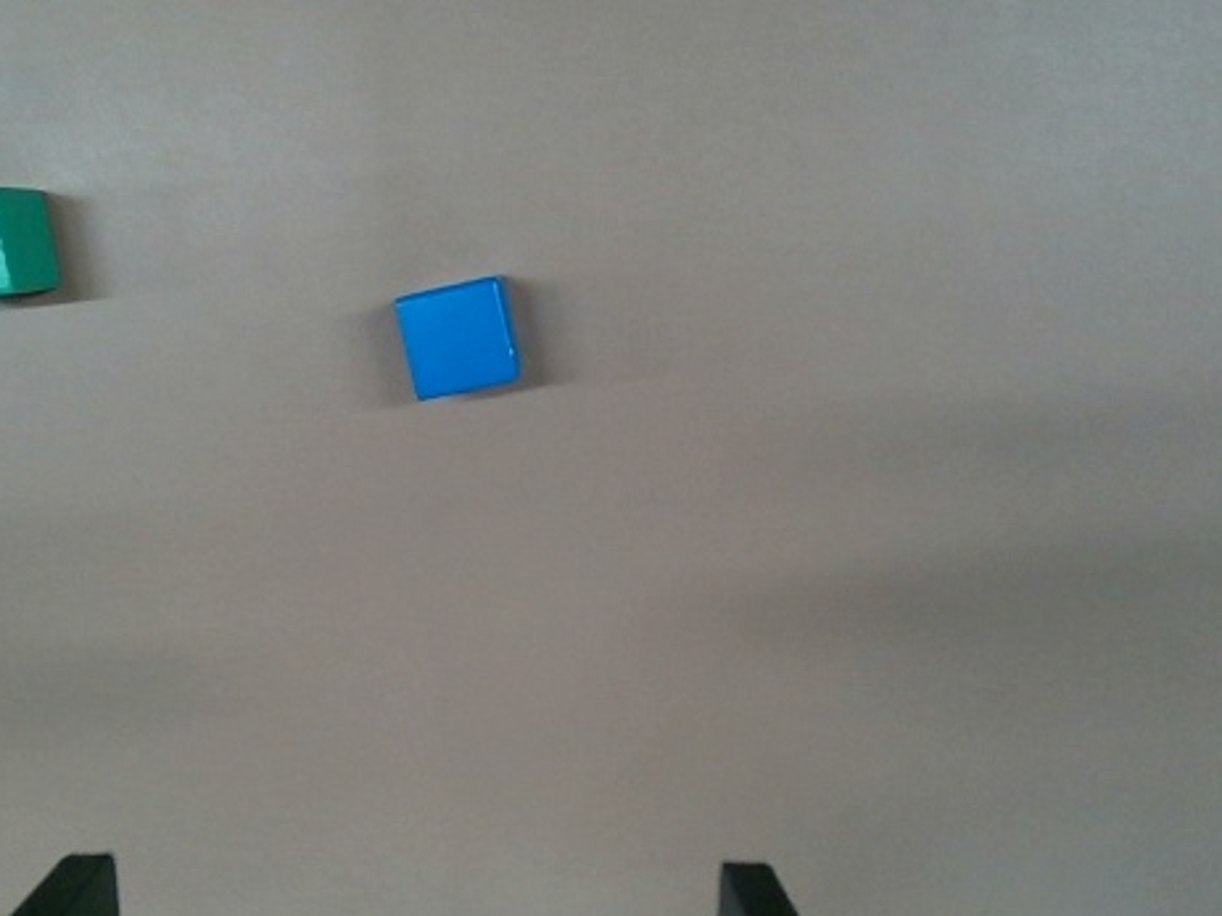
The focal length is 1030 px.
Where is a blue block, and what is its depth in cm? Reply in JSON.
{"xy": [457, 331], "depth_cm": 48.1}
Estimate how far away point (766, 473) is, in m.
0.537
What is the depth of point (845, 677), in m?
0.565
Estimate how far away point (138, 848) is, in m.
0.621
